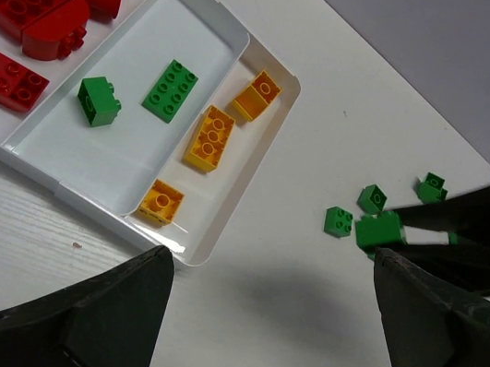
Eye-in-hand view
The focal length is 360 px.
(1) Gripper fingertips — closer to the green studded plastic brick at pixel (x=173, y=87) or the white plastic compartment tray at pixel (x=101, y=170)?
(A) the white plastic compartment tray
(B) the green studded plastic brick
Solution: (A) the white plastic compartment tray
